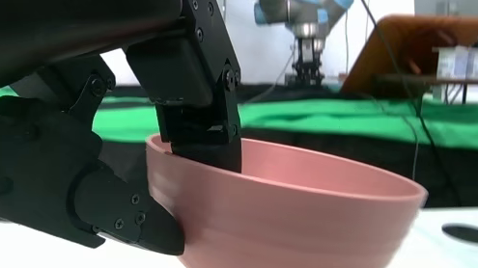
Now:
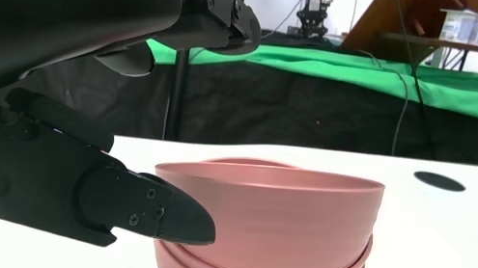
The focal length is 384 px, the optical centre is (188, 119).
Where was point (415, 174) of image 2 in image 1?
[444, 228]
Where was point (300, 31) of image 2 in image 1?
[297, 79]
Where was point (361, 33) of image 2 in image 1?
[358, 77]
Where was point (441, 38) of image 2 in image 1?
[439, 76]
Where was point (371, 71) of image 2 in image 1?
[375, 119]
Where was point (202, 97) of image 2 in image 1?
hidden
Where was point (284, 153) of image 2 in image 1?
hidden
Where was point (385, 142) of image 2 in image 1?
hidden
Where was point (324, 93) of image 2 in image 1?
[333, 147]
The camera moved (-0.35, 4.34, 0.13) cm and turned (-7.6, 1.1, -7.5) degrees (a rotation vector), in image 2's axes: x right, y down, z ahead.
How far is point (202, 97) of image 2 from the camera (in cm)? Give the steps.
Match in image 1: hidden, so can't triangulate
Estimated depth ≈ 75.7 cm
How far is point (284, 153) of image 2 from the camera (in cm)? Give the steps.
Match in image 1: hidden, so can't triangulate
Estimated depth ≈ 52.6 cm
